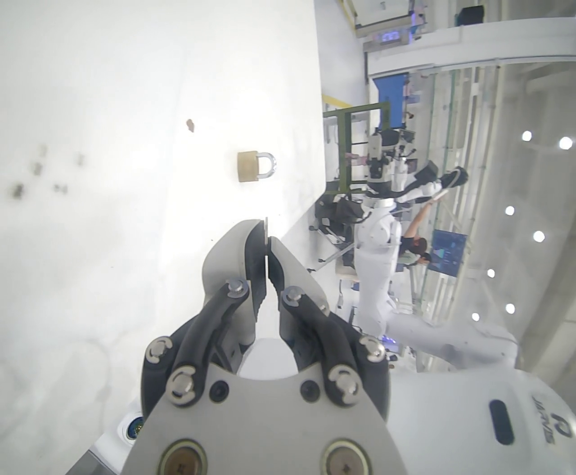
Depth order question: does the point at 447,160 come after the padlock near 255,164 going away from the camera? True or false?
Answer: True.
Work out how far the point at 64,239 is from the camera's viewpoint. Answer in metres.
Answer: 0.153 m.
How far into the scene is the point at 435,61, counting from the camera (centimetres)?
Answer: 369.6 cm.
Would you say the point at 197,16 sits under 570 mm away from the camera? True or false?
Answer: True.
